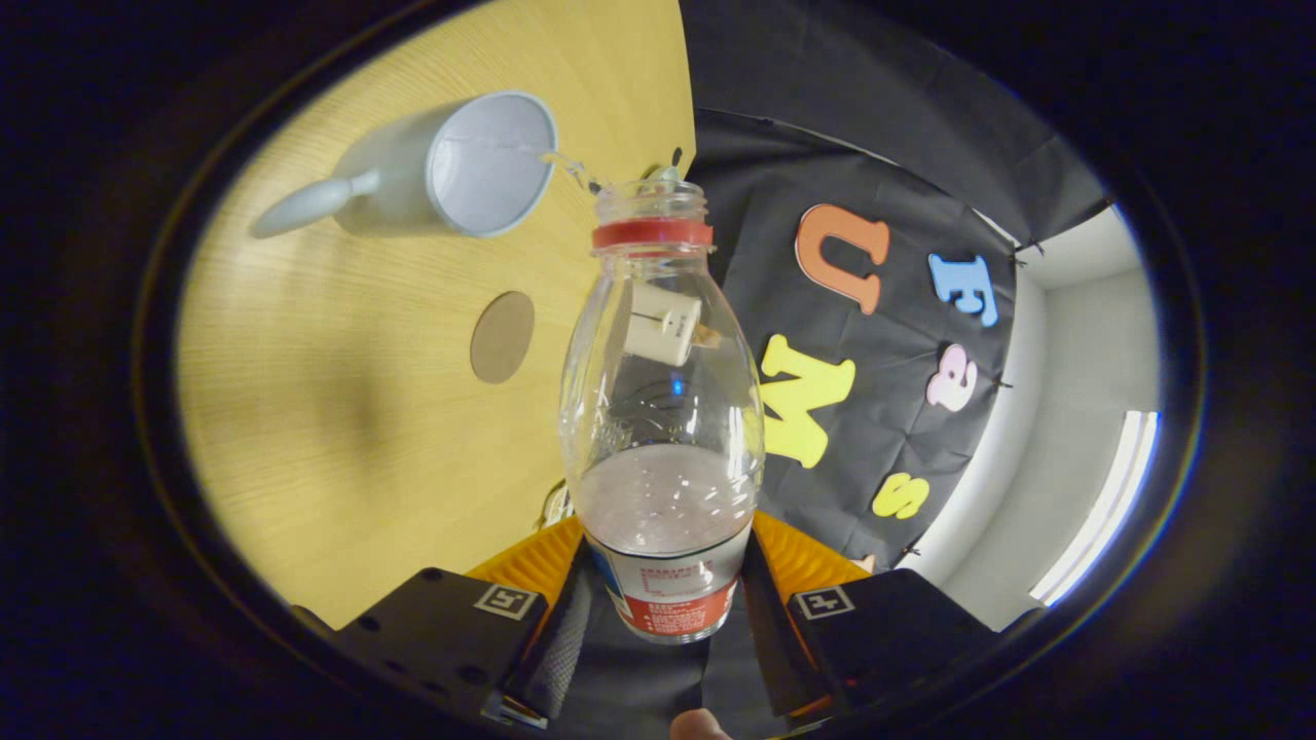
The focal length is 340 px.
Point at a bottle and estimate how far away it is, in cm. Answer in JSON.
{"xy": [660, 419], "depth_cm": 8.6}
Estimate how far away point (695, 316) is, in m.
0.086
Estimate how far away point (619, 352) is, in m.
0.086
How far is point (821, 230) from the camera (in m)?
0.819
